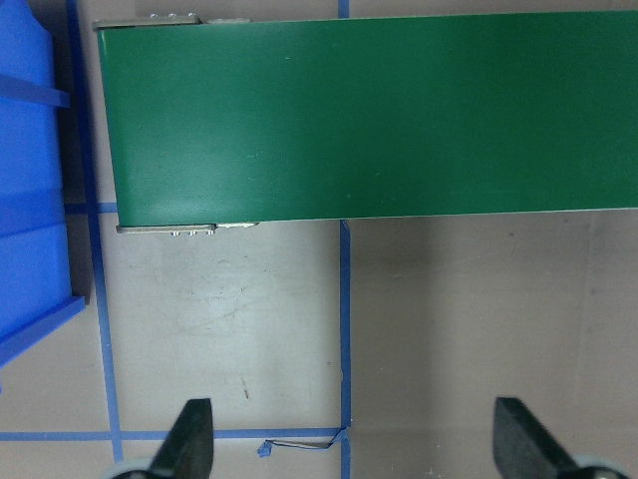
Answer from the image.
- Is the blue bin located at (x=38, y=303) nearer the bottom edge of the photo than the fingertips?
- No
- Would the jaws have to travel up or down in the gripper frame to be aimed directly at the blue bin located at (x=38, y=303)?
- Down
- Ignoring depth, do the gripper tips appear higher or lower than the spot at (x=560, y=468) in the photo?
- Higher
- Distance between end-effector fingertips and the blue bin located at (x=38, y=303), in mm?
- About 342 millimetres
